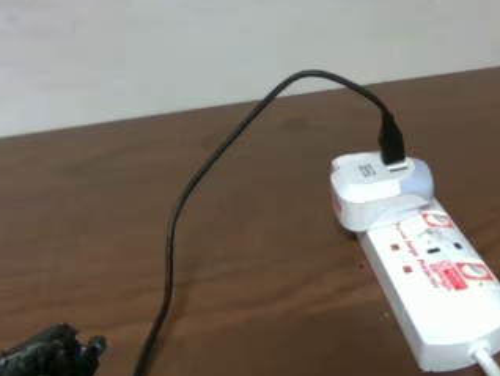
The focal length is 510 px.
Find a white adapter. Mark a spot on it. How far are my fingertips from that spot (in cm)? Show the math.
Where the fingertips would meet: pixel (321, 363), depth ≈ 9.5 cm
White adapter: pixel (381, 192), depth ≈ 34.1 cm
Ahead = object depth - fingertip depth = 34.1 - 9.5 = 24.6 cm
Right of the fingertips ≈ 4.0 cm
Down from the fingertips ≈ -2.3 cm
Straight-line distance = sqrt(ahead^2 + right^2 + down^2) = sqrt(24.6^2 + 4.0^2 + (-2.3)^2) = 25.0 cm
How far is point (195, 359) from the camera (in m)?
0.296
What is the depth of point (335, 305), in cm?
32.6
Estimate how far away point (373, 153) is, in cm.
36.4
